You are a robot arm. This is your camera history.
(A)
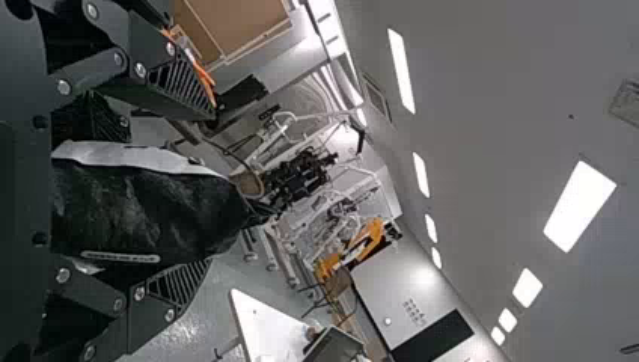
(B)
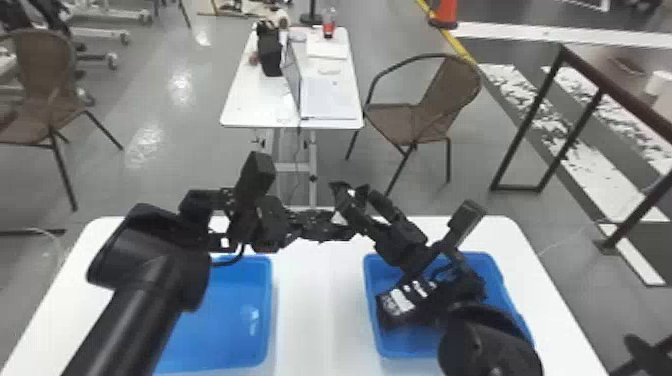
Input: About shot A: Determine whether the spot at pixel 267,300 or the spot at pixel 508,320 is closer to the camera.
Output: spot at pixel 267,300
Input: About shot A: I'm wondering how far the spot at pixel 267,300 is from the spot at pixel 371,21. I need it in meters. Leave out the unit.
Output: 3.53
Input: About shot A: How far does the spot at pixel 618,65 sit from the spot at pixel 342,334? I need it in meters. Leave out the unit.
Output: 1.93
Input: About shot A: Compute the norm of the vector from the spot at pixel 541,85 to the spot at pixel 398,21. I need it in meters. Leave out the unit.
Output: 1.81
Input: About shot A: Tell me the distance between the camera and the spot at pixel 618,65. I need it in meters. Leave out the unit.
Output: 1.68
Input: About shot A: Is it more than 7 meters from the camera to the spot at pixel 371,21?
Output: No
